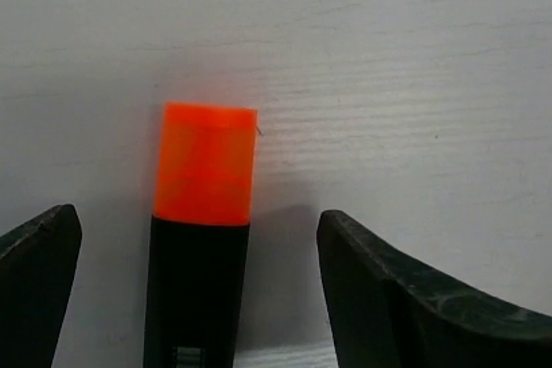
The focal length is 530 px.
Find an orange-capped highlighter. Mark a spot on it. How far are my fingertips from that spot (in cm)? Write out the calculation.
Where the fingertips would meet: pixel (195, 221), depth ≈ 14.9 cm
Orange-capped highlighter: pixel (202, 204), depth ≈ 14.0 cm
Forward = object depth − fingertip depth = 14.0 − 14.9 = -0.9 cm
Right of the fingertips ≈ 0.2 cm
Down from the fingertips ≈ -0.5 cm
Total distance = √(forward² + right² + down²) = √((-0.9)² + 0.2² + (-0.5)²) = 1.0 cm
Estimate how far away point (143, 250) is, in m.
0.16
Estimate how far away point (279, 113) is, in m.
0.16
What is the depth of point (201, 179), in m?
0.14
